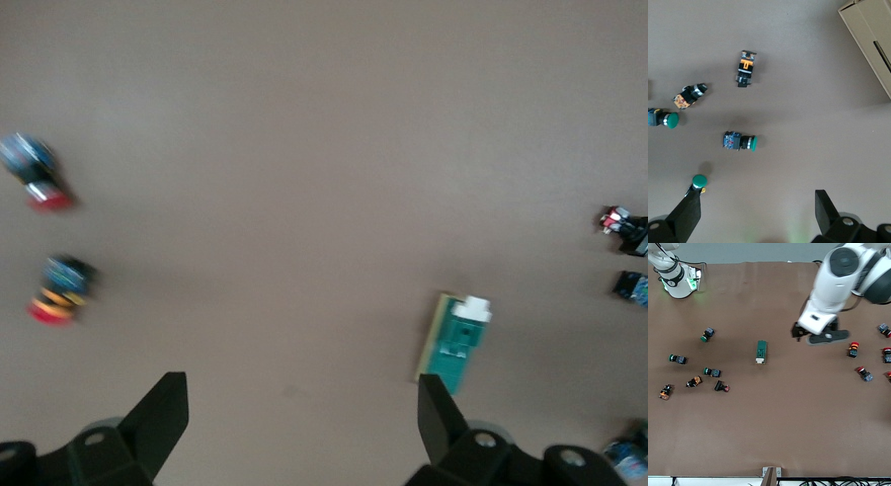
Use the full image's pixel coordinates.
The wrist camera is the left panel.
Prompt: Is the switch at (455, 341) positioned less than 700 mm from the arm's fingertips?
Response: yes

